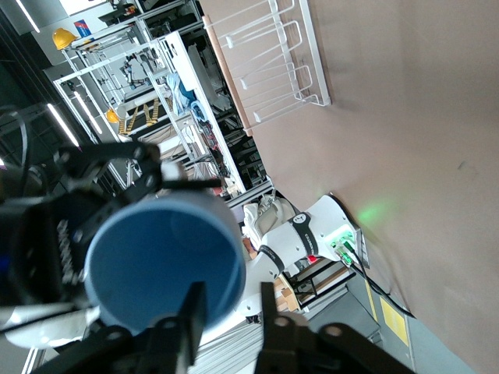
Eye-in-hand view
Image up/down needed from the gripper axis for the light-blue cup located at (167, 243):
Up.
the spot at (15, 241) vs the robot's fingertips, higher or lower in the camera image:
Higher.
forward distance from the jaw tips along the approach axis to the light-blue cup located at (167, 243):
5.9 centimetres.
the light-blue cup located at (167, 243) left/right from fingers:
5.0 centimetres to the left.
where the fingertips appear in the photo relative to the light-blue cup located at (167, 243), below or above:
Below.
